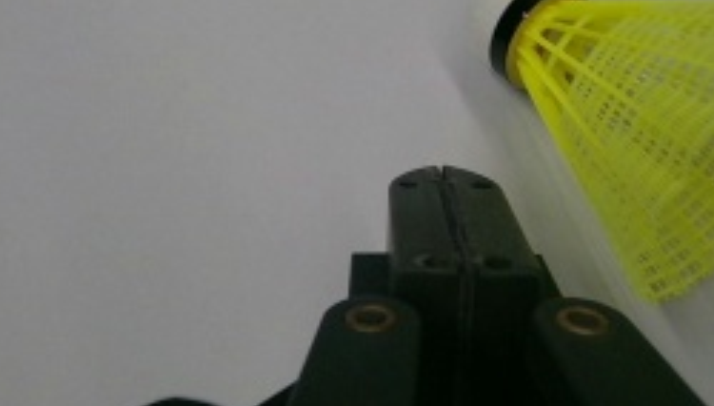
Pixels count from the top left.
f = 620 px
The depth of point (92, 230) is 167 millimetres.
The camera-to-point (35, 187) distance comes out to 175 millimetres.
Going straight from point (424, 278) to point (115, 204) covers 116 millimetres.
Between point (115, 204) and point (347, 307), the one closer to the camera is point (347, 307).
